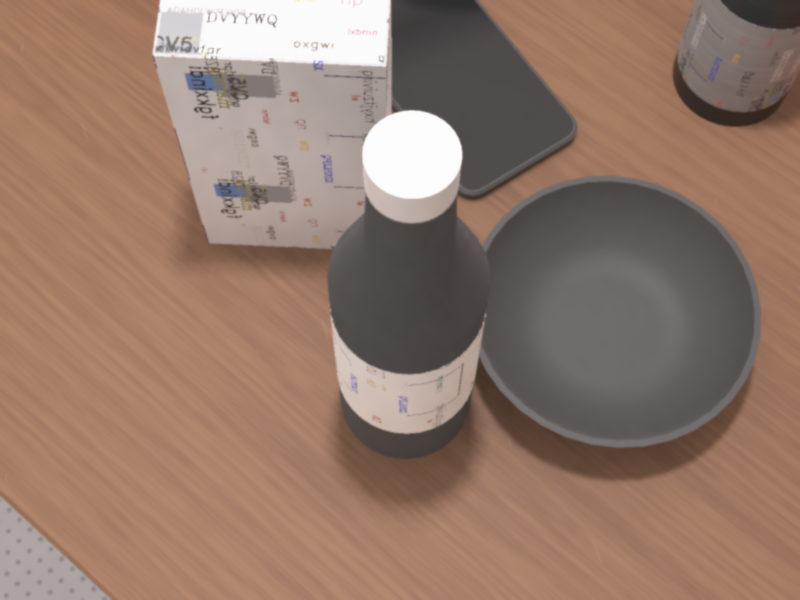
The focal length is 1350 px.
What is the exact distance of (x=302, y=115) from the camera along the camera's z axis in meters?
0.54

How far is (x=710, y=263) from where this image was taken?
0.63 m

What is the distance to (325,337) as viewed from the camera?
0.63m

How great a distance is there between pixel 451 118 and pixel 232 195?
12.8 centimetres

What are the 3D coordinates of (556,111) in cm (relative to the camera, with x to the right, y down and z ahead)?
(7.8, -9.4, 67.2)

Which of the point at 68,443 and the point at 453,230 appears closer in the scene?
the point at 453,230

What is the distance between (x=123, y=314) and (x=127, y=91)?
0.12m

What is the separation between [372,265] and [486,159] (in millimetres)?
217

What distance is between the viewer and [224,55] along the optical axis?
50.0 centimetres

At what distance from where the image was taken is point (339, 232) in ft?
2.08

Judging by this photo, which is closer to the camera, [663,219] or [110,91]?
[663,219]

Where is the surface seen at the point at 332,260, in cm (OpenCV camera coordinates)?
(-2.5, -1.4, 49.3)

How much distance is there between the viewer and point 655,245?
25.22 inches

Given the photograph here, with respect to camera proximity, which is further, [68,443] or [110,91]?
[110,91]

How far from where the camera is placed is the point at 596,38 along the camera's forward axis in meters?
0.70

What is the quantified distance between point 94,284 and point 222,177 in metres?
0.10

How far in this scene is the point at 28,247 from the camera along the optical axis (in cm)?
65.1
